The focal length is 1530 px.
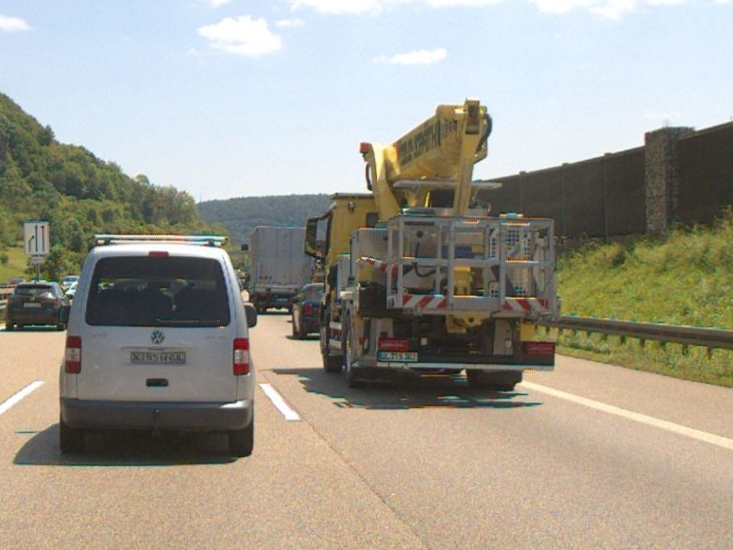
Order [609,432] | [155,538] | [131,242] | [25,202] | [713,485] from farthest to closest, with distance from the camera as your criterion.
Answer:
[25,202] → [609,432] → [131,242] → [713,485] → [155,538]

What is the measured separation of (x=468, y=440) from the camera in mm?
14929

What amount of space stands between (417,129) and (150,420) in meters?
10.7

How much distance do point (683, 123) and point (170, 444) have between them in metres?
38.5

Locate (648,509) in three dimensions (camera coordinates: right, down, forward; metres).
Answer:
(1.90, 1.53, 10.68)

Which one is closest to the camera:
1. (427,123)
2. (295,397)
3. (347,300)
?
(295,397)

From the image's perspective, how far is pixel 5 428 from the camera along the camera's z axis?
15.3 m

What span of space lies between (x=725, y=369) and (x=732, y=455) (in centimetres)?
1103

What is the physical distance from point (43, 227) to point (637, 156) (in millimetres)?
34285

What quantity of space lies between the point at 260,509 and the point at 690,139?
39.2 metres

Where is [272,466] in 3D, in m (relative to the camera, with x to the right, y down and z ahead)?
(-0.77, 1.50, 12.55)

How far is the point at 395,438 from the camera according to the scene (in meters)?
15.0

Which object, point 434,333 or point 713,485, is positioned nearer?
point 713,485

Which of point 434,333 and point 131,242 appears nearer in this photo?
point 131,242

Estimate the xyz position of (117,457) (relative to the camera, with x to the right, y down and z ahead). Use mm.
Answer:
(-2128, 1499, 12955)

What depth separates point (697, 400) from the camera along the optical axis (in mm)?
20416

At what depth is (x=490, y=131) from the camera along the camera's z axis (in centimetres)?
2021

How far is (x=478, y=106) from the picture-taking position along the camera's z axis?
20.0m

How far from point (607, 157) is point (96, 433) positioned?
4434 centimetres

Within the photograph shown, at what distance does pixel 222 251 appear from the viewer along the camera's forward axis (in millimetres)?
12945

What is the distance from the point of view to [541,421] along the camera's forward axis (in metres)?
17.0

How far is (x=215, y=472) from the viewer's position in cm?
1214

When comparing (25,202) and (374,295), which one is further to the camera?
(25,202)
